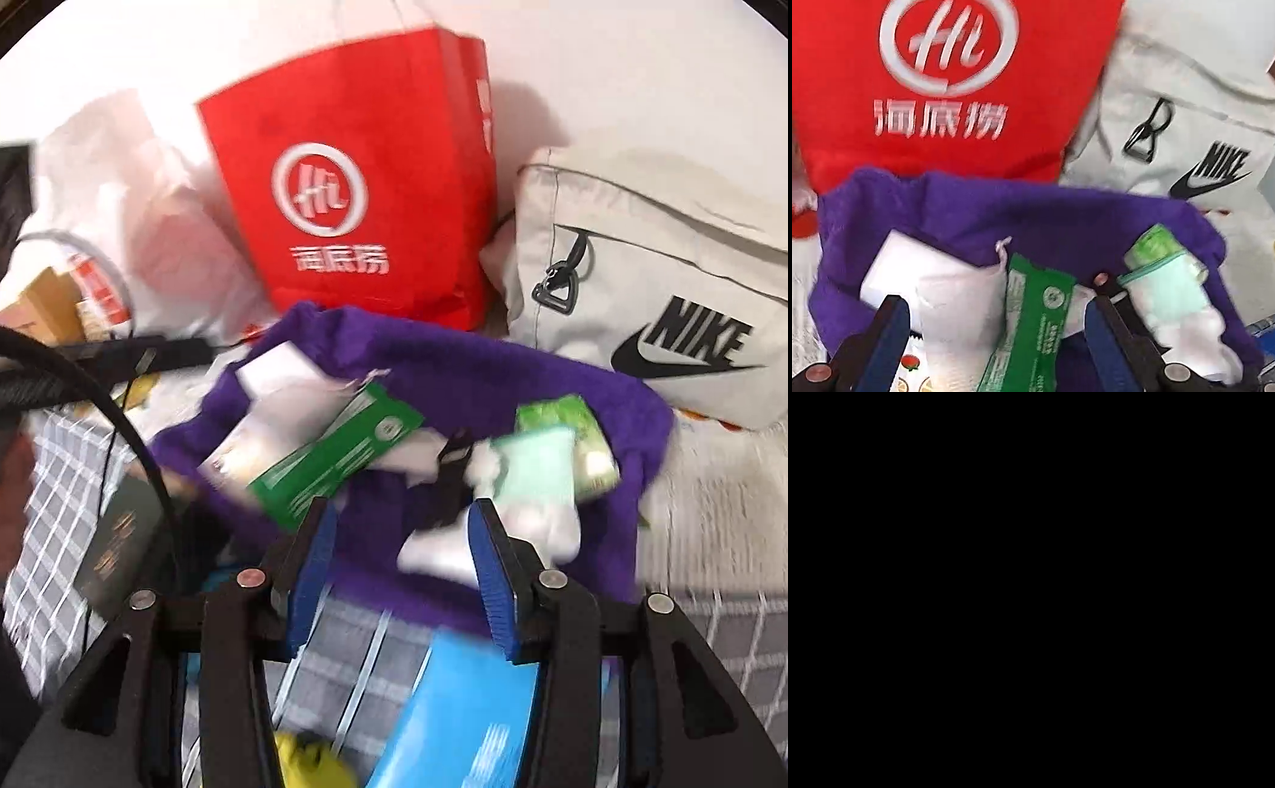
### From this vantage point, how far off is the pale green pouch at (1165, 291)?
About 11.0 inches

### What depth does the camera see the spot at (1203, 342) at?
About 9.1 inches

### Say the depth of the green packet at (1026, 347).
About 8.9 inches

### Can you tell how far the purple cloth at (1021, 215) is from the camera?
About 11.9 inches

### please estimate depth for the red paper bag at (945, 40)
About 8.0 inches

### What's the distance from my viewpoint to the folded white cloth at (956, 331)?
About 8.2 inches

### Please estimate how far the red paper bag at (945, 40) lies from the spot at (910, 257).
About 5.5 inches

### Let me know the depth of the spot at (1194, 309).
About 10.2 inches

